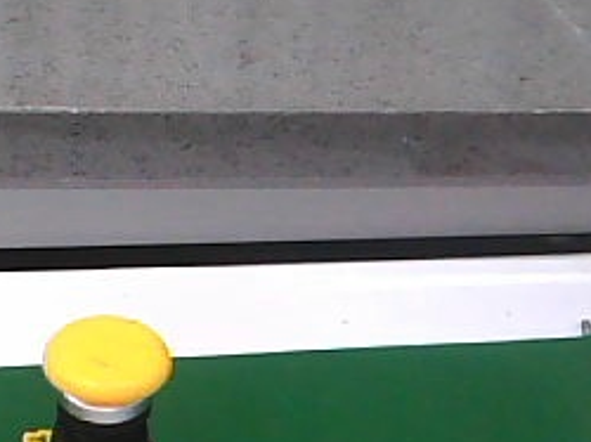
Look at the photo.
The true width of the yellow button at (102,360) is 1.5 inches.
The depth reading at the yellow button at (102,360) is 13.4 inches.
